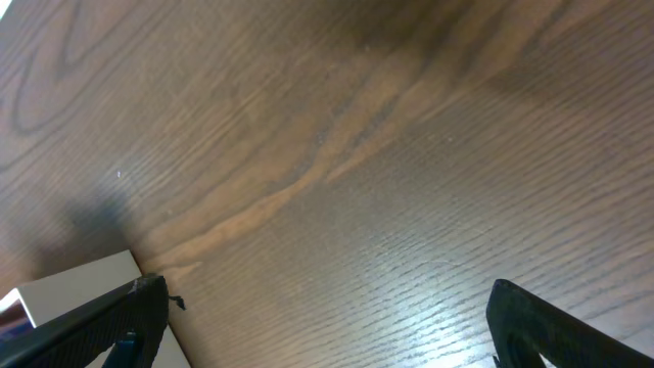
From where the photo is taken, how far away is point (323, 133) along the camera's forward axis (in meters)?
0.24

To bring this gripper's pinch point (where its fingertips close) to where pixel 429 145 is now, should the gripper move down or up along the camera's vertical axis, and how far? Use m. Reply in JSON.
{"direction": "up", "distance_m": 0.058}

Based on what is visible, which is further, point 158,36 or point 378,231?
point 158,36

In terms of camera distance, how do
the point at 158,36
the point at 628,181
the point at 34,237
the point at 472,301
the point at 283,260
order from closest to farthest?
the point at 628,181 < the point at 472,301 < the point at 283,260 < the point at 158,36 < the point at 34,237

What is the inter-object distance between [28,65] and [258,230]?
326mm

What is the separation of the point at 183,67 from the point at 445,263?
0.25 meters

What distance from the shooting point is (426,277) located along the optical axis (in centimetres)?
21.9

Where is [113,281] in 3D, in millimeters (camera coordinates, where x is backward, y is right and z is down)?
(-295, -189, 89)

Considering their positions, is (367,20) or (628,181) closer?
(628,181)

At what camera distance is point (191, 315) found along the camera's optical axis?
0.30 meters

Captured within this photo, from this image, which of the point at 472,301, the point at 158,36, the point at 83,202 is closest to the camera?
the point at 472,301

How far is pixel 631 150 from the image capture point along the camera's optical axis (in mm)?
172

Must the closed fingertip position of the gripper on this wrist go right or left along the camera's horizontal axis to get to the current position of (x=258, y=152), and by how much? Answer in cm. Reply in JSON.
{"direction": "left", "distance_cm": 5.1}

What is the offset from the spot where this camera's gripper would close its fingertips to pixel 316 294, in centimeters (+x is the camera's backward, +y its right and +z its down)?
(-15.7, -0.6, 5.1)

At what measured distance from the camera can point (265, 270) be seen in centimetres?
26.8

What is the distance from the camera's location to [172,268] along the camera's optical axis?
0.31 meters

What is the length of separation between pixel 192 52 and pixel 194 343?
26.0 cm

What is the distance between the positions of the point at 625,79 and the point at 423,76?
102 mm

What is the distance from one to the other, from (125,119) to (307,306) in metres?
0.24

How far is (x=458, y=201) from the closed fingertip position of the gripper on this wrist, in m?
0.14

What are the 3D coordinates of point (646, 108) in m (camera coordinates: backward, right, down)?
(-0.168, 0.165, -0.038)

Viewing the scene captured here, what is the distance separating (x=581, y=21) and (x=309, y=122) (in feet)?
0.55

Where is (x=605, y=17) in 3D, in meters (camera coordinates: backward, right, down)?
(-0.170, 0.146, -0.085)

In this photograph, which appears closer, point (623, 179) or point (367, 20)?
point (623, 179)

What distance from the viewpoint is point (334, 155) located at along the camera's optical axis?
0.23 meters

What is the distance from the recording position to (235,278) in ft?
0.92

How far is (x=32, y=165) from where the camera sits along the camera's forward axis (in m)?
0.37
